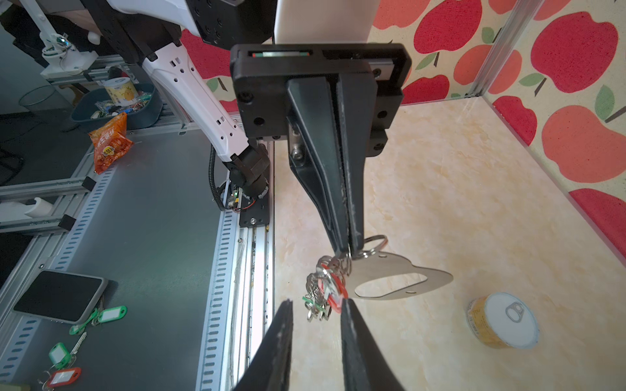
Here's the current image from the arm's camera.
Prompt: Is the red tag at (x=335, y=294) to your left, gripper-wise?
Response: No

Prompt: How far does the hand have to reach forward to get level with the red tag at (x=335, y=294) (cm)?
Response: 1.6

